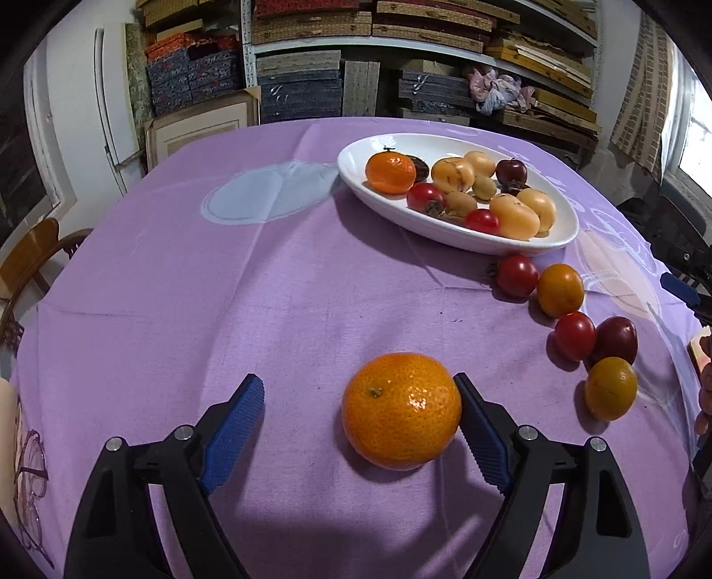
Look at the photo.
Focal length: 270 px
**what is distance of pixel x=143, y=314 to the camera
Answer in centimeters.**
I'd say 16.2 cm.

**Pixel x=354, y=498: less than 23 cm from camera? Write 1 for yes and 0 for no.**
1

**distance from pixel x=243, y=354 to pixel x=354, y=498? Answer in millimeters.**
Estimated: 97 mm.

